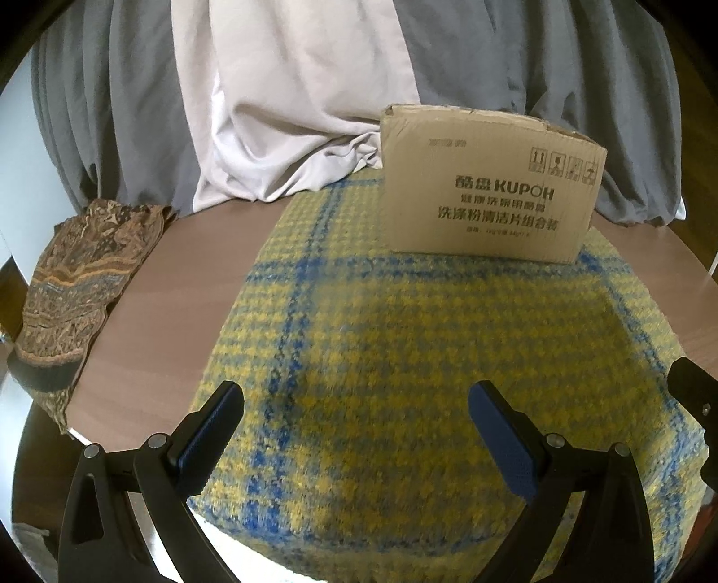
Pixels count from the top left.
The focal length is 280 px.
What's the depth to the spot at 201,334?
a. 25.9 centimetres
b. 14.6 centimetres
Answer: a
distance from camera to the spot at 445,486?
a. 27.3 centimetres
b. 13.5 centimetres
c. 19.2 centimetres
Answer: b
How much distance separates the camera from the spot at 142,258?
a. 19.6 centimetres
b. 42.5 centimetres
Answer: b
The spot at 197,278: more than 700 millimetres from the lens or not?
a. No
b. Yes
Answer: a
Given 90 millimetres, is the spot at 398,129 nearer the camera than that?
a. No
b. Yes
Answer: a
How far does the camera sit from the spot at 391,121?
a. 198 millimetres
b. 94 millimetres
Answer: a
